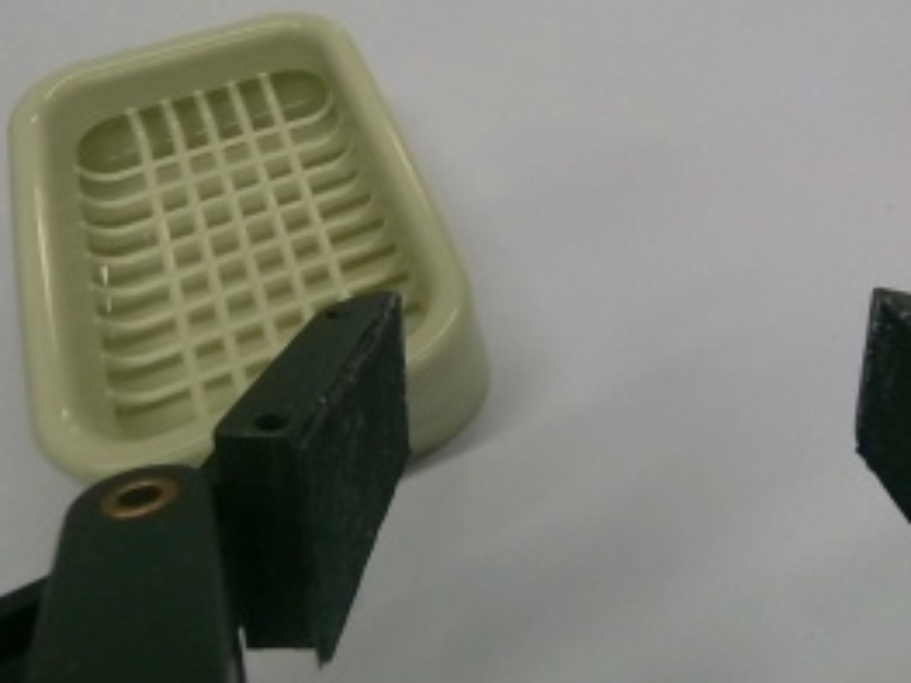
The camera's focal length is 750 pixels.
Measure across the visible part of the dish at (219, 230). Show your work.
Actual size ≈ 9.0 cm
Opposite edges: (15, 266), (446, 228)
Size in the image = √((446 − 15)² + (266 − 228)²) = 433 px
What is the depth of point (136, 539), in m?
0.062
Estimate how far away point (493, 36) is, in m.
0.250
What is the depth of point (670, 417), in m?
0.173
